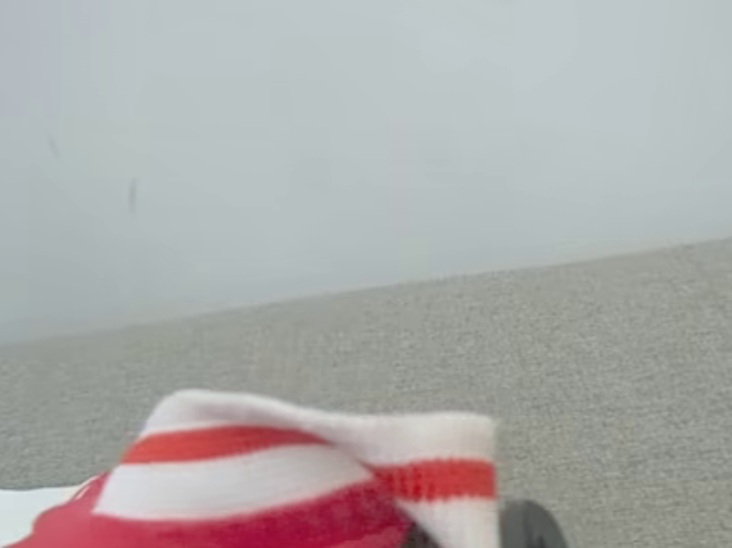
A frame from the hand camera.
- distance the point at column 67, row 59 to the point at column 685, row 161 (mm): 356
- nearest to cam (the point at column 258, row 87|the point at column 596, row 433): point at column 596, row 433
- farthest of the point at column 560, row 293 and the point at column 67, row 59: point at column 67, row 59
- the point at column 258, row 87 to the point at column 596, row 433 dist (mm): 342
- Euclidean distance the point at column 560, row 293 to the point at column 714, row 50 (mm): 233
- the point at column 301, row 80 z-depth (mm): 567
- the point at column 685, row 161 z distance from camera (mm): 571
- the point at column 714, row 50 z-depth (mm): 544
